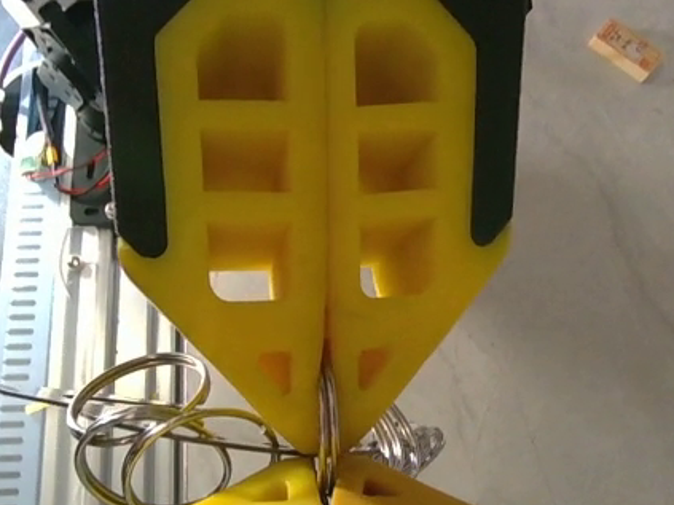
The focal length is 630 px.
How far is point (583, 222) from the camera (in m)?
0.520
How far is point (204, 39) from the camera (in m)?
0.076
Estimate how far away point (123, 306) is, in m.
0.467
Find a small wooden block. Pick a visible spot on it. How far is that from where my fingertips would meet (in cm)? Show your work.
Where the fingertips would meet: pixel (324, 496), depth ≈ 9.3 cm
Small wooden block: pixel (614, 42), depth ≈ 56.2 cm
Forward = object depth − fingertip depth = 56.2 − 9.3 = 46.9 cm
Right of the fingertips ≈ 27.0 cm
Down from the fingertips ≈ -23.2 cm
Total distance = √(forward² + right² + down²) = √(46.9² + 27.0² + (-23.2)²) = 58.9 cm
